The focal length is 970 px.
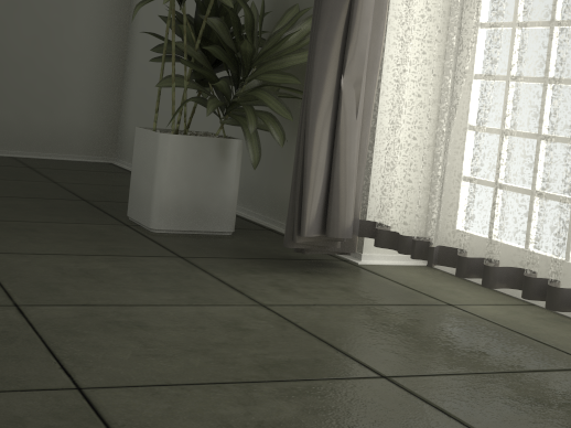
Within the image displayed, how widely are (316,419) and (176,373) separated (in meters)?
0.31

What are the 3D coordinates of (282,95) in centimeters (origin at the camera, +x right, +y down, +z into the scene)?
(-1, -44, 359)

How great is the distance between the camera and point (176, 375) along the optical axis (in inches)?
72.4

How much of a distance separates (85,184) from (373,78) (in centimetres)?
205

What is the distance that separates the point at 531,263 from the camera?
2.42 metres

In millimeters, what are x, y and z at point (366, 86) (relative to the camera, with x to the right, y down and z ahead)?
(256, -401, 3051)

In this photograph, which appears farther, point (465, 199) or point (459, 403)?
point (465, 199)

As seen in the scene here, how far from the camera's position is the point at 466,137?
2.72 metres

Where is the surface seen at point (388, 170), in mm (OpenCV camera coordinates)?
(316, -134, 2992)

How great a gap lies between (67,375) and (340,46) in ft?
4.97

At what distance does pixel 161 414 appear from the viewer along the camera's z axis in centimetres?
162

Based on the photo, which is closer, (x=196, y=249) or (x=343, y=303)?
(x=343, y=303)

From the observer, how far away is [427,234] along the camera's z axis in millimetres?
2861

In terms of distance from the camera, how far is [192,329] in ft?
7.17

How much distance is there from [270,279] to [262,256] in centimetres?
38

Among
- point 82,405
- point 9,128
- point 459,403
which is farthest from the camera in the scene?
point 9,128

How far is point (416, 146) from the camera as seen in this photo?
2.90 metres

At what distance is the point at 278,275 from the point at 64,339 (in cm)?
102

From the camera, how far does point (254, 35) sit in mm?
3415

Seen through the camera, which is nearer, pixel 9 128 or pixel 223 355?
pixel 223 355

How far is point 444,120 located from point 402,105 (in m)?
0.19

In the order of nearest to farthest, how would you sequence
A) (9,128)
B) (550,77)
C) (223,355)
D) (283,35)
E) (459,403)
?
(459,403)
(223,355)
(550,77)
(283,35)
(9,128)

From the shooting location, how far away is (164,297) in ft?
8.10
